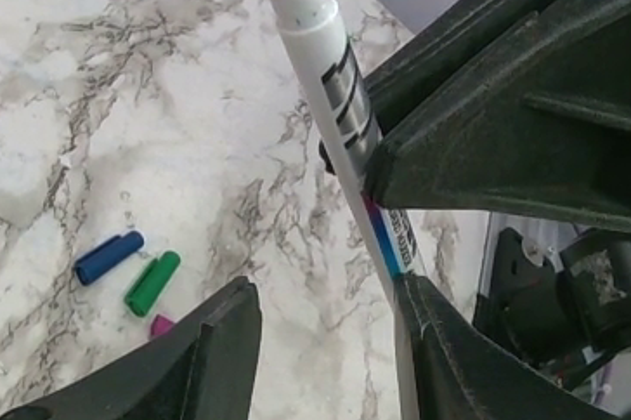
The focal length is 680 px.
If I add a logo on one half, which half makes it overlap the blue cap at (92, 266), left or right?

left

Which side of the frame, right or left, is free of the blue cap at (92, 266)?

right

